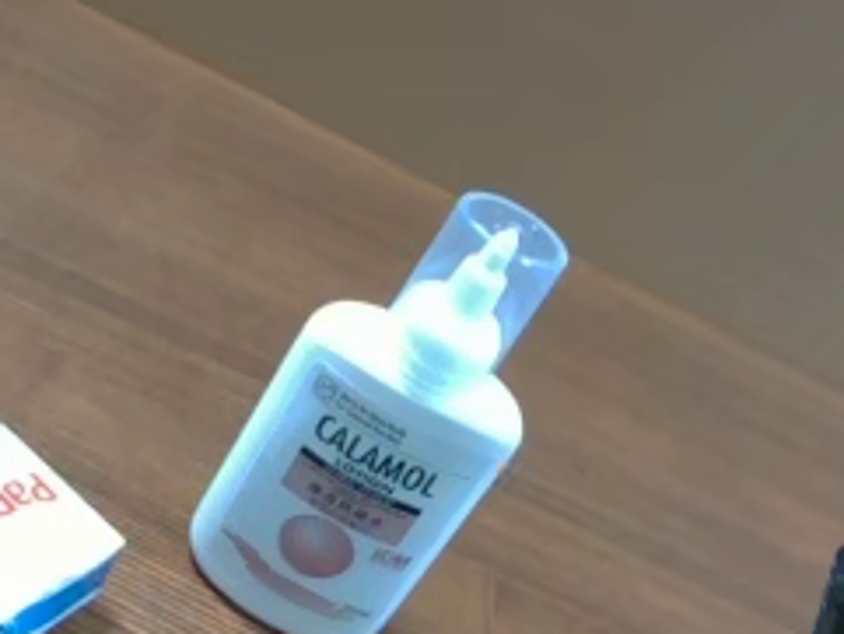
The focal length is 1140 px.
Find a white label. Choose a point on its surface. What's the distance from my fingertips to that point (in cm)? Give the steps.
Where the fingertips would meet: pixel (265, 601), depth ≈ 9.5 cm
White label: pixel (355, 488), depth ≈ 29.3 cm
Forward = object depth - fingertip depth = 29.3 - 9.5 = 19.8 cm
Right of the fingertips ≈ 2.1 cm
Down from the fingertips ≈ 4.1 cm
Distance = sqrt(forward^2 + right^2 + down^2) = sqrt(19.8^2 + 2.1^2 + 4.1^2) = 20.3 cm
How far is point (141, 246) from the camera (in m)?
0.458
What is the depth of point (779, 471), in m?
0.529
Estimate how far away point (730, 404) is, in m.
0.565
